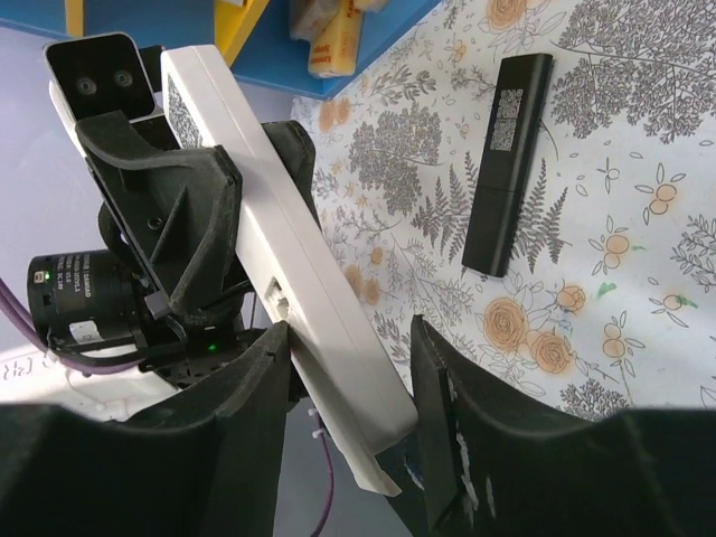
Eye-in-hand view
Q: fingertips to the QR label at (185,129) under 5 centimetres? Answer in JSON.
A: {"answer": false}
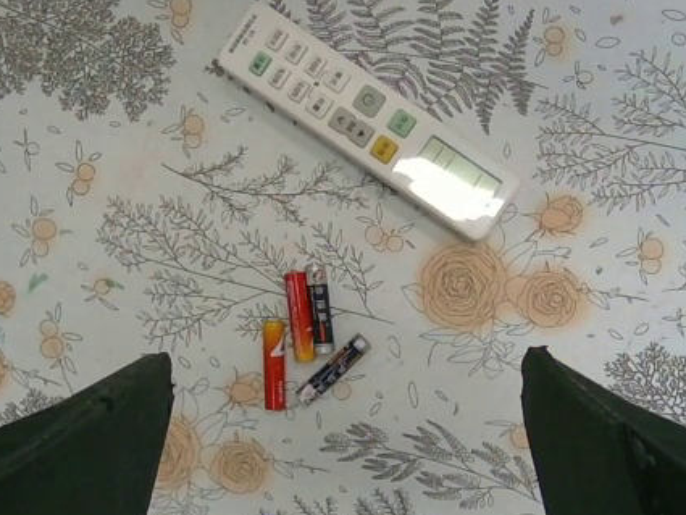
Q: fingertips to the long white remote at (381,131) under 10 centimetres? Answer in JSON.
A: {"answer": false}
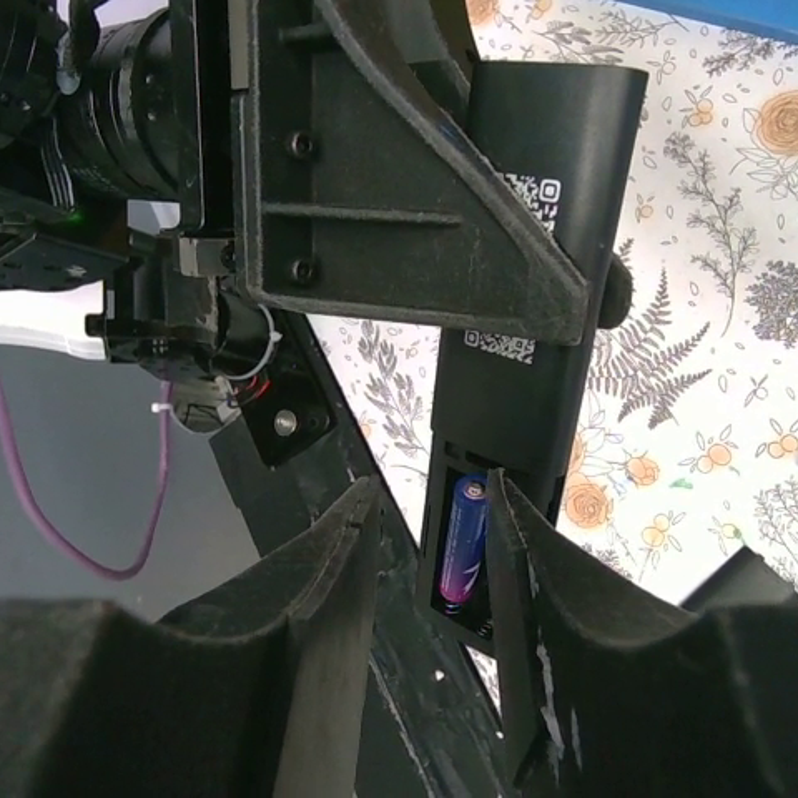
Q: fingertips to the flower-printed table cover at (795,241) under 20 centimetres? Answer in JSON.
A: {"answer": false}
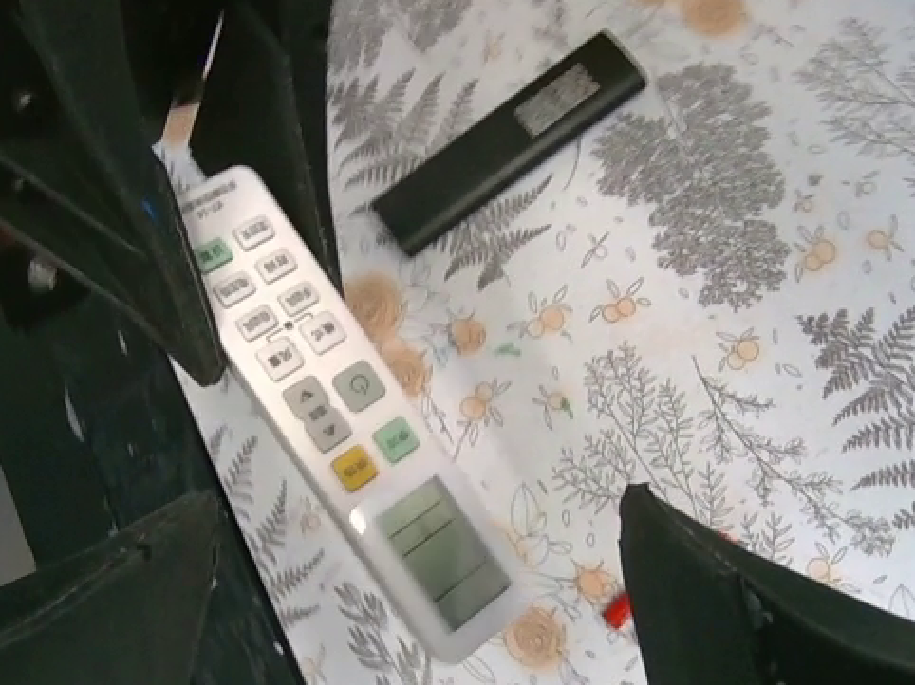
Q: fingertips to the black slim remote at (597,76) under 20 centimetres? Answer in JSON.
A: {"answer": false}
